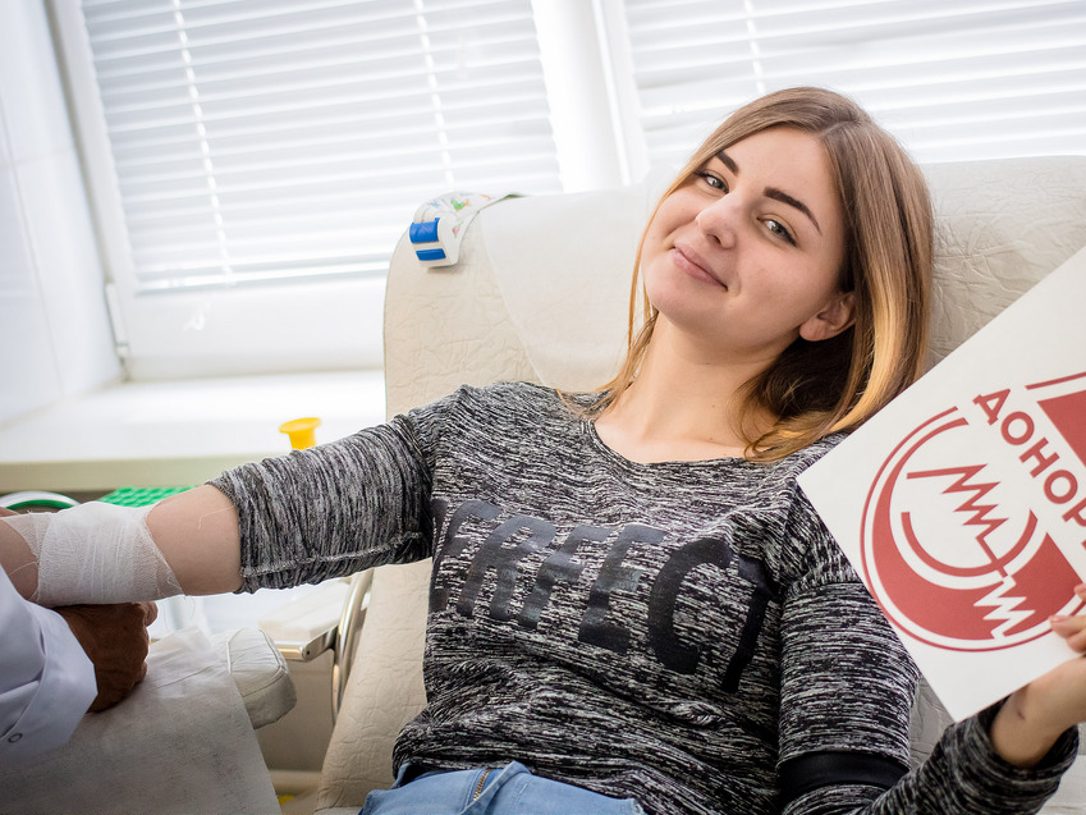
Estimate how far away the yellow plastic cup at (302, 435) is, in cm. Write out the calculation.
Edge pixels: (279, 426), (319, 426)
Real span ≈ 6.0 cm
Apparent span = 319 − 279 = 40 px
Focal length ≈ 1030 px
Distance = focal length × real span ÷ apparent span = 1030 × 6.0 ÷ 40 = 154.5 cm
